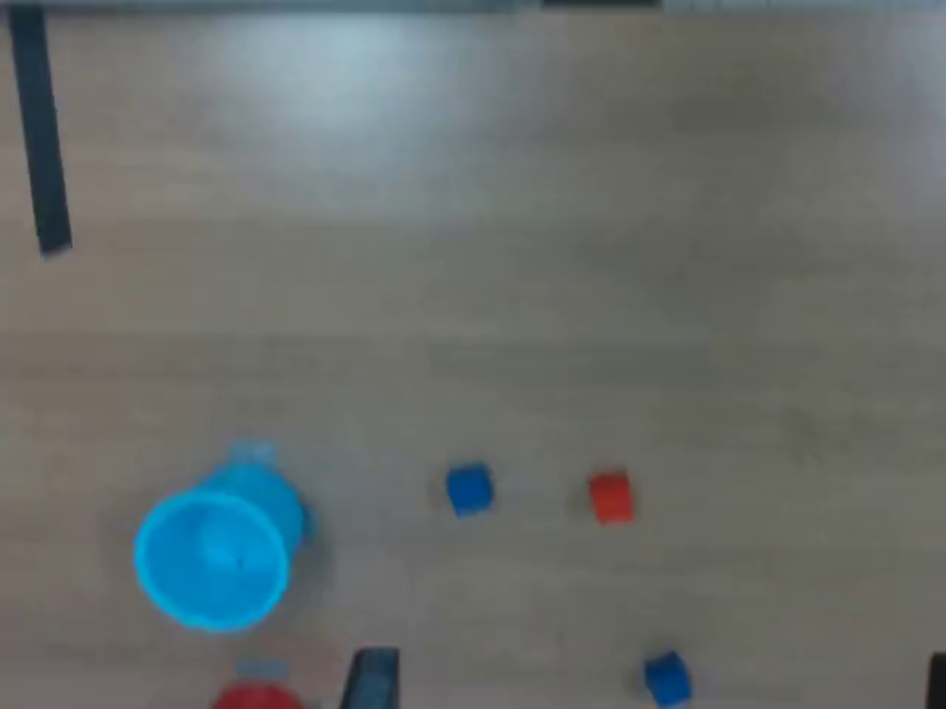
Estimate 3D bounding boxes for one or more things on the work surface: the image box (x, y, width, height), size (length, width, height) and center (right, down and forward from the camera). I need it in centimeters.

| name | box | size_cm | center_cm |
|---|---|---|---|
| red cube | [588, 471, 46, 53] | [2.7, 2.5, 2.7] | [9.4, 9.7, 61.6] |
| blue cube | [446, 462, 48, 55] | [2.9, 2.8, 2.8] | [-0.1, 9.1, 62.0] |
| blue cup | [135, 459, 171, 173] | [9.7, 9.6, 7.4] | [-16.7, 12.5, 61.8] |

